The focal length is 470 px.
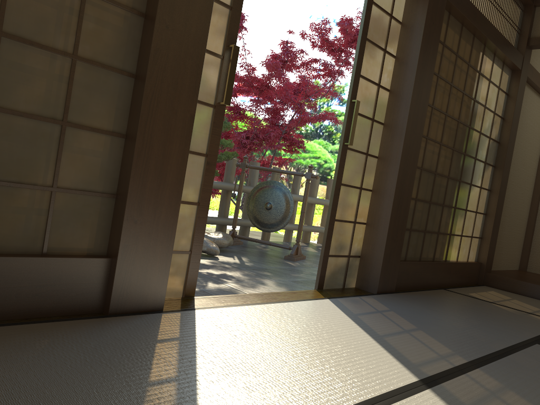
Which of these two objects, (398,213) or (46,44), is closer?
(46,44)

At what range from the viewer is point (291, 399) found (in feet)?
4.57

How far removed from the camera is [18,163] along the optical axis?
166cm

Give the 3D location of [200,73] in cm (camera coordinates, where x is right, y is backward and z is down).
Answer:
(-30, -204, -56)

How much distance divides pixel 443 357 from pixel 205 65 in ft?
5.74

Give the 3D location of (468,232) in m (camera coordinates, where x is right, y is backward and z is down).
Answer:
(1.94, -4.59, 0.30)

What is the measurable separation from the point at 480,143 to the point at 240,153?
375 centimetres

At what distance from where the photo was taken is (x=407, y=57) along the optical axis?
336cm

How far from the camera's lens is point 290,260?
497 centimetres

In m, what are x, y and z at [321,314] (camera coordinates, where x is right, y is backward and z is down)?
(0.27, -2.47, 0.59)

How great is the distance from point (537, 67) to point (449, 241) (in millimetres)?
2522

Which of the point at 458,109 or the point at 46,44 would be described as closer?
the point at 46,44

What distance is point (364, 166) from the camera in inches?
133

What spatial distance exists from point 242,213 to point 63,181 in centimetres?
445

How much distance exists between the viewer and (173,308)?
7.06 ft

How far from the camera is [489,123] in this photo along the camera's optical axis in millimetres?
4580

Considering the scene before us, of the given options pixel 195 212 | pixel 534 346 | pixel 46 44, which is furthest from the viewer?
pixel 534 346

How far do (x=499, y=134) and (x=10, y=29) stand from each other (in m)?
4.56

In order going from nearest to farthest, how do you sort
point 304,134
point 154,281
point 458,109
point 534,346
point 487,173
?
point 154,281, point 534,346, point 458,109, point 487,173, point 304,134

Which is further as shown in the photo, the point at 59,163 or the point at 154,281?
the point at 154,281

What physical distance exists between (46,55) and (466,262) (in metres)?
4.13

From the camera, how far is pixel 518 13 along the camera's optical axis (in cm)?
471

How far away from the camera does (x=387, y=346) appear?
2.10m
